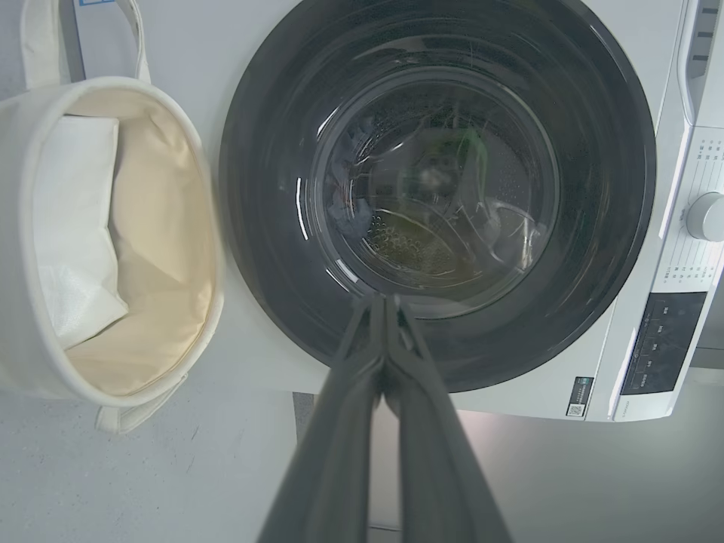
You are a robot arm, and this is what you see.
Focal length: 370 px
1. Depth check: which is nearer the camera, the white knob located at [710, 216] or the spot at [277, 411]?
the white knob located at [710, 216]
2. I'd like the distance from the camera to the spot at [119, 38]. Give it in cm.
about 42.2 cm
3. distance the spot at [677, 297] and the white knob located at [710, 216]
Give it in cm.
about 10.9 cm
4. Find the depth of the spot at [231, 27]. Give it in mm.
about 409 mm
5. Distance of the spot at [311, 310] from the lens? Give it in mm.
about 486 mm
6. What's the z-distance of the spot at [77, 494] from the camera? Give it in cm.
about 57.1 cm
